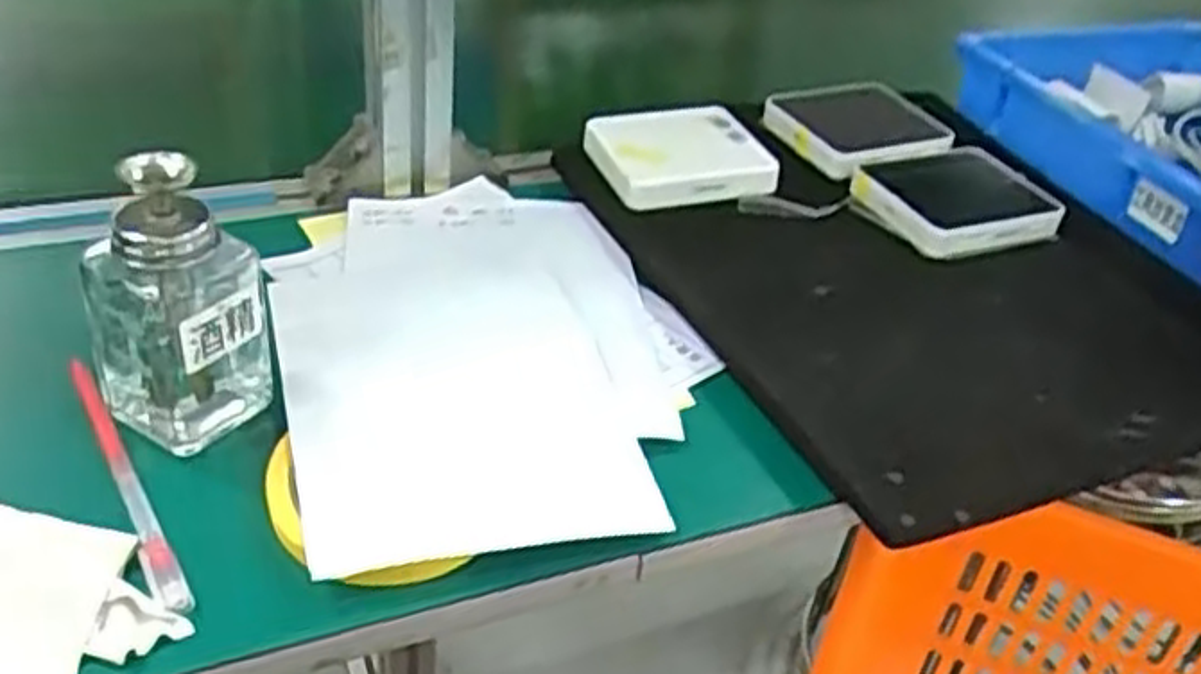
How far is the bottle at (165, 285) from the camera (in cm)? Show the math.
Opposite edges: (152, 150), (198, 452)
Real size ≈ 12.4 cm
Size in the image = √((198 - 152)² + (452 - 150)²) = 305 px
Focal length ≈ 1110 px
Distance = focal length · real size / size in the image = 1110 · 12.4 / 305 = 45.1 cm
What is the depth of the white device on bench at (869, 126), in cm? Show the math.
Opposite edges: (762, 119), (954, 139)
Real size ≈ 12.3 cm
Size in the image = √((954 - 762)² + (139 - 119)²) = 193 px
Distance = focal length · real size / size in the image = 1110 · 12.3 / 193 = 70.7 cm
